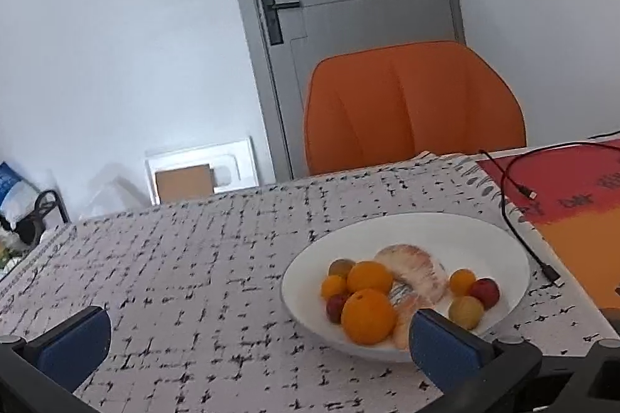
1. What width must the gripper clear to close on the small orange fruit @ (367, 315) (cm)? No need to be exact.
about 4 centimetres
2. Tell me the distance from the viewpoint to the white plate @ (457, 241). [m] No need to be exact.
about 0.40 metres
